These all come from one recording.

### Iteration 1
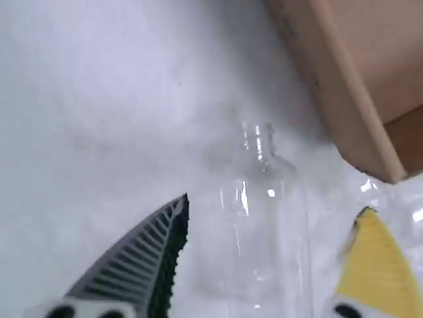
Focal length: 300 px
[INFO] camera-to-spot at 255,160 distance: 5.8 inches
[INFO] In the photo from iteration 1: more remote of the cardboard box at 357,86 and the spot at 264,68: The spot at 264,68

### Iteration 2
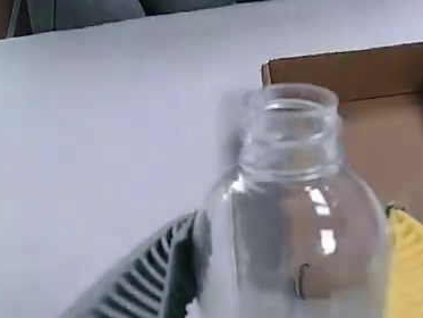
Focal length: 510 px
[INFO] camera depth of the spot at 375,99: 15.0 inches

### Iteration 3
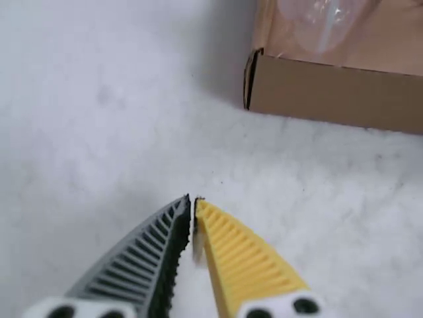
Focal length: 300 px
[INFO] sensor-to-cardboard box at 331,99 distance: 6.4 inches
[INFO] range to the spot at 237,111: 7.5 inches
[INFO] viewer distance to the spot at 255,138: 7.2 inches
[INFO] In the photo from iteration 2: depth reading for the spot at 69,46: 18.1 inches

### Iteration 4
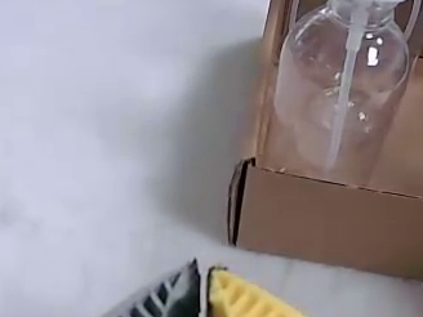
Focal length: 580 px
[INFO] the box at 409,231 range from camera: 8.0 inches
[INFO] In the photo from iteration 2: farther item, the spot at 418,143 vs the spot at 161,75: The spot at 161,75
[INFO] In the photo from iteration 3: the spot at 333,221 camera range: 6.3 inches
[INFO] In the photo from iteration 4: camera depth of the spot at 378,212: 7.8 inches
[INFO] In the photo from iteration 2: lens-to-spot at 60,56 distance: 17.9 inches
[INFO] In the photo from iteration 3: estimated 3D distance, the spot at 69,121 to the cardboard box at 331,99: 6.2 inches
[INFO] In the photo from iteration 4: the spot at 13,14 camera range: 12.9 inches
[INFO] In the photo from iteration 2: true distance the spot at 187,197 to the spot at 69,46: 7.7 inches
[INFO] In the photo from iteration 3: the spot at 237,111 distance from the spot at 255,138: 0.9 inches
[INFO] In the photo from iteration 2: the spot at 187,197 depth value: 14.1 inches
